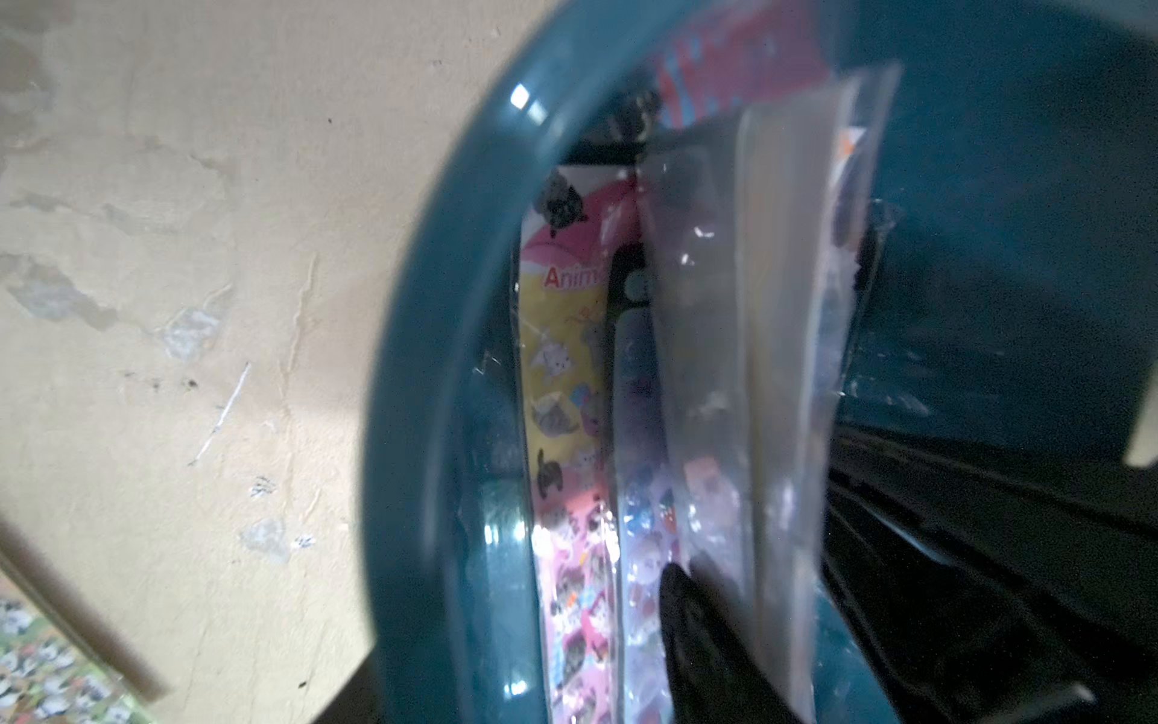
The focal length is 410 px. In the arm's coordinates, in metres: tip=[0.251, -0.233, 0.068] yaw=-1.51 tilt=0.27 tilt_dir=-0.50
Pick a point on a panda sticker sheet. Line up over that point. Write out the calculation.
Panda sticker sheet: at (581, 219)
Spot straight below the gripper: (545, 496)
Gap right in the picture ≈ 0.013 m
Gap up in the picture ≈ 0.078 m
Picture right, in the arm's axes = (cos(yaw), sin(yaw)) = (cos(-1.51), sin(-1.51)) = (0.061, -0.998)
Picture up, in the arm's axes = (-sin(yaw), cos(yaw)) = (0.998, 0.061)
Move = gap right × picture right + gap up × picture up = 0.013 × (0.061, -0.998) + 0.078 × (0.998, 0.061) = (0.079, -0.008) m
Goal = tip + move = (0.251, -0.233) + (0.079, -0.008) = (0.330, -0.241) m
Length of the move = √(0.079² + (-0.008)²) = 0.079 m
Lined up before the move (within 0.02 m)? 0.079 ≥ 0.02, so no
